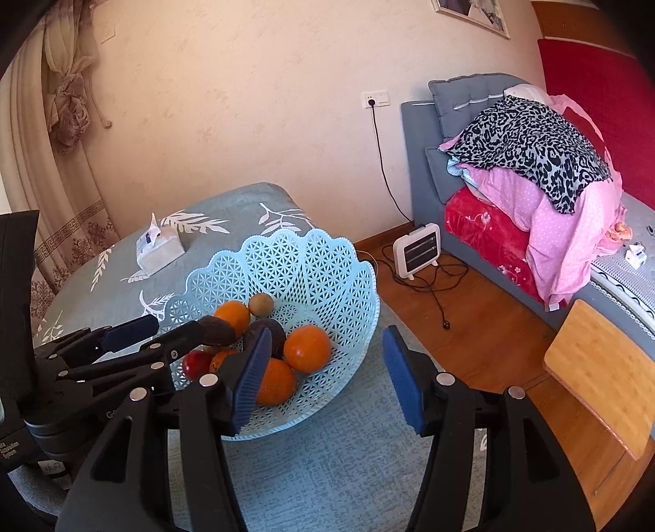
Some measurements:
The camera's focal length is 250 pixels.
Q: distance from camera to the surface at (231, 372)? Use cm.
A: 8.3 centimeters
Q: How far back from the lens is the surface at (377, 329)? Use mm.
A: 214 millimeters
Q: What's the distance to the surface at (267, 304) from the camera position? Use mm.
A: 242 millimeters
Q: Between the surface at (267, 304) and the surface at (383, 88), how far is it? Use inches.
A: 56.0 inches
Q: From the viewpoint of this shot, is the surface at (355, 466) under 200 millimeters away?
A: yes
